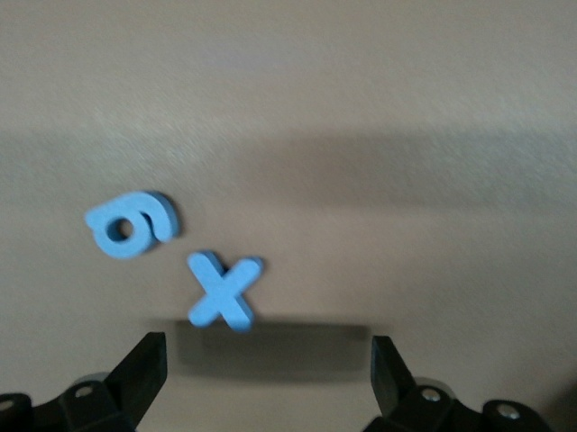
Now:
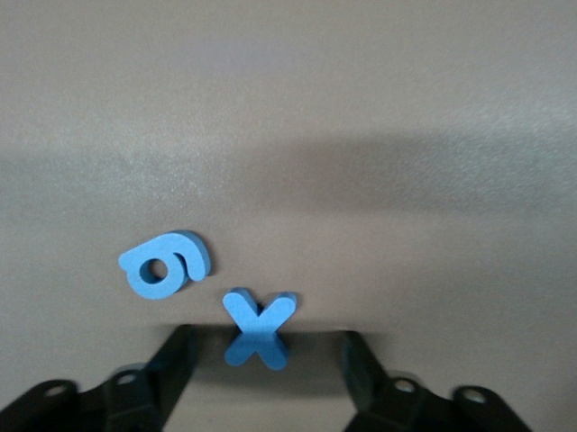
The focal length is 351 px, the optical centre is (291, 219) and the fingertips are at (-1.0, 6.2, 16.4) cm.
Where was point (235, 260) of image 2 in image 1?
[204, 225]
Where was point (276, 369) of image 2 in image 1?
[239, 331]
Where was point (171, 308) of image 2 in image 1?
[138, 268]
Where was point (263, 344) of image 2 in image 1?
[226, 305]
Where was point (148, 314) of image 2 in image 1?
[115, 274]
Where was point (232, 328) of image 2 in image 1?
[198, 291]
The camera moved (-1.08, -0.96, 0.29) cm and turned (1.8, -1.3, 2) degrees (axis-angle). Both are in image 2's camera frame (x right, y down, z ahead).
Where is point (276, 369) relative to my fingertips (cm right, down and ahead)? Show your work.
Match in image 1: (239, 331)
Lens distortion: small
With the camera's turn undone = (239, 331) rotated by (-1.8, 1.3, -2) degrees = (251, 345)
Parallax in x = 251 - 276 = -25 px
Pixels from centre = 251 - 291 = -40 px
Depth = (focal length * move right - pixels from centre * move ahead) / parallax = (351 * (-1.08) - (-40) * 0.29) / (-25) = (-379.08 - (-11.6)) / (-25) = -367.48 / (-25) = 14.7 cm
Right of the camera = (x - centre x) * depth / focal length = (276 - 291) * 14.7 / 351 = -0.6 cm
Down from the camera = (y - centre y) * depth / focal length = (369 - 219) * 14.7 / 351 = 6.3 cm
Offset = (right, down, depth) - fingertips = (-0.6, 6.3, 14.7) - (-1.0, 6.2, 16.4) = (0.4, 0.1, -1.7) cm
Between the fingers? yes
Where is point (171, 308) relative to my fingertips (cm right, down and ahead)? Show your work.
Match in image 1: (138, 268)
Lens distortion: small
With the camera's turn undone = (138, 268) rotated by (-1.8, 1.3, -2) degrees = (149, 284)
Parallax in y = 284 - 308 = -24 px
Pixels from centre = 284 - 219 = 65 px
Depth = (focal length * move down - pixels from centre * move ahead) / parallax = (351 * (-0.96) - 65 * 0.29) / (-24) = (-336.96 - 18.85) / (-24) = -355.81 / (-24) = 14.8 cm
Right of the camera = (x - centre x) * depth / focal length = (171 - 291) * 14.8 / 351 = -5.1 cm
Down from the camera = (y - centre y) * depth / focal length = (308 - 219) * 14.8 / 351 = 3.8 cm
Offset = (right, down, depth) - fingertips = (-5.1, 3.8, 14.8) - (-1.0, 6.2, 16.4) = (-4.1, -2.4, -1.6) cm
Between the fingers? no
